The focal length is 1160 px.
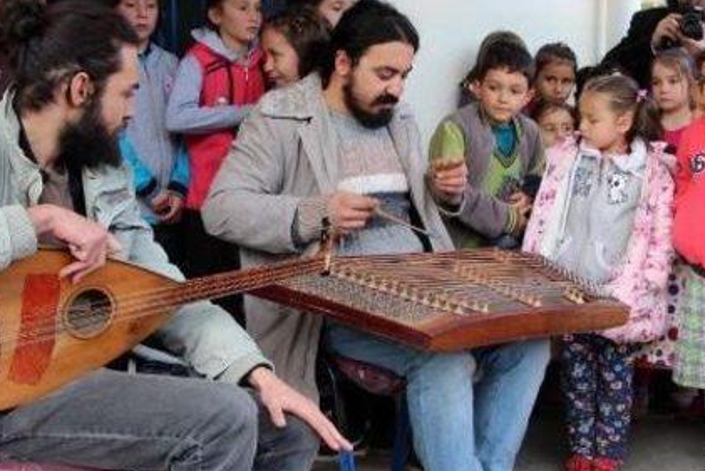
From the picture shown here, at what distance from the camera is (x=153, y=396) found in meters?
2.25

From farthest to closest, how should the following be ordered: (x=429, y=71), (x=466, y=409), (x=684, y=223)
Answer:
(x=429, y=71)
(x=684, y=223)
(x=466, y=409)

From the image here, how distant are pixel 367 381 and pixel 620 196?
1094mm

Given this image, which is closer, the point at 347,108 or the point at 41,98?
the point at 41,98

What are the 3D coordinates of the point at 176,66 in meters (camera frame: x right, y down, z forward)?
(-0.62, -0.60, 4.12)

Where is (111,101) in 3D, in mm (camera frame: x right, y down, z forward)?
(-498, -277, 2420)

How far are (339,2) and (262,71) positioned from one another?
0.37 meters

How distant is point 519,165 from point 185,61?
3.92ft

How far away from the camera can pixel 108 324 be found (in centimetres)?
232

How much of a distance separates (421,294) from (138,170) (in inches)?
53.9

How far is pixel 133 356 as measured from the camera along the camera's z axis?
2.61m

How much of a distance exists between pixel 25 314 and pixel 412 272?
103 cm

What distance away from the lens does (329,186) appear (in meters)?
3.24

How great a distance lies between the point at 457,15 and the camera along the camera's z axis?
447 centimetres

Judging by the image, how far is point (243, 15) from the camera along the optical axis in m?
3.95

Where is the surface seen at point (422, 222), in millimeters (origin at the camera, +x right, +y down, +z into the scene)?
(204, -39, 3371)

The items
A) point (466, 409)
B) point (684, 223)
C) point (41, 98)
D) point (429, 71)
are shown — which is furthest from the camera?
point (429, 71)

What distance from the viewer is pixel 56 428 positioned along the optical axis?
7.22ft

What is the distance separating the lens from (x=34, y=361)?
2.21m

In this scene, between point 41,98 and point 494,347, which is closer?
point 41,98

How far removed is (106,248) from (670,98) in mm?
2587

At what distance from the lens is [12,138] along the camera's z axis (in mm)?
2348
